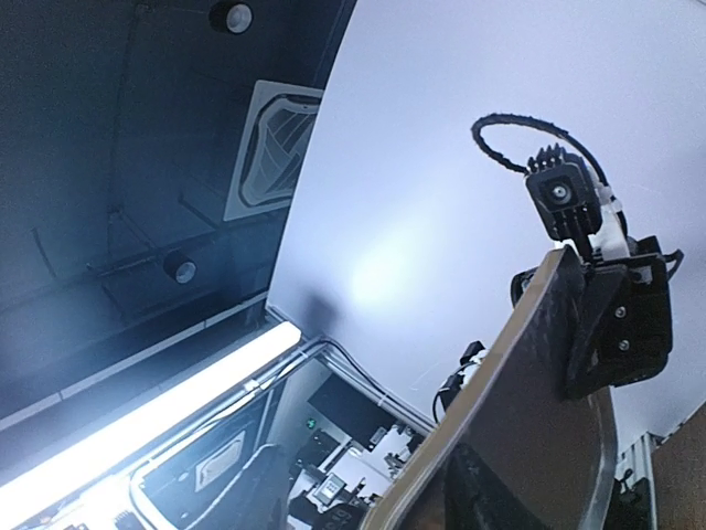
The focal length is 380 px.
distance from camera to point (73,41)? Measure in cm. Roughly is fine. 127 cm
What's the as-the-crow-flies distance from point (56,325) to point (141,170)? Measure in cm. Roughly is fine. 128 cm
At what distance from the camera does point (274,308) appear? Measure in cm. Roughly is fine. 96 cm
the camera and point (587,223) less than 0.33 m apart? yes
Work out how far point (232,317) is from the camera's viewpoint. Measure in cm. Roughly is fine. 324 cm
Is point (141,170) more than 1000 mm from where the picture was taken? yes
